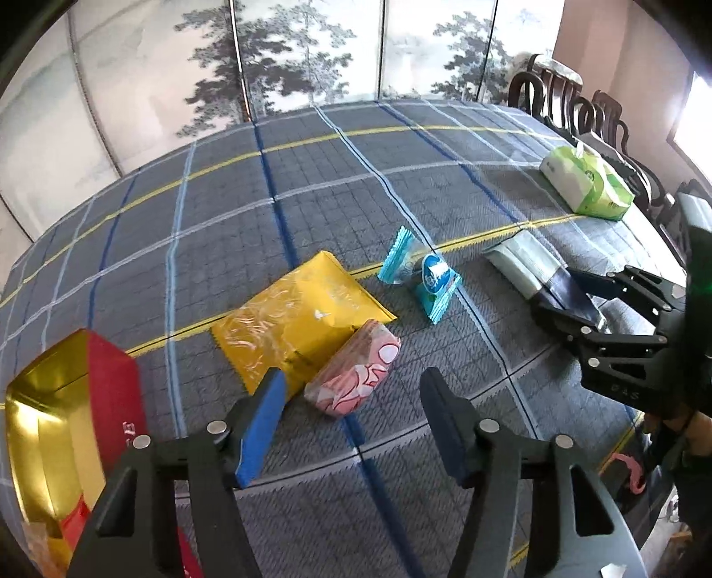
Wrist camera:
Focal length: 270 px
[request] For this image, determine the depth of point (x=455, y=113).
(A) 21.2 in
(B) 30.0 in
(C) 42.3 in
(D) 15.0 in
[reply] (D)
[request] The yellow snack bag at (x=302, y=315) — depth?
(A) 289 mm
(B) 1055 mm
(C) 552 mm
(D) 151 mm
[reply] (D)
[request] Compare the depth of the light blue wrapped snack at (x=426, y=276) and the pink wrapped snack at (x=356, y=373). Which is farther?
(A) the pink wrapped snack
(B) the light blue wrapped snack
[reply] (B)
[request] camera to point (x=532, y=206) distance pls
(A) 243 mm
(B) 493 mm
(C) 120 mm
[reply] (A)
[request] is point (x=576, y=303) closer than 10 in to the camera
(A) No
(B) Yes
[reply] (B)
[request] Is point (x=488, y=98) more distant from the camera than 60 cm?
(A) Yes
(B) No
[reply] (A)
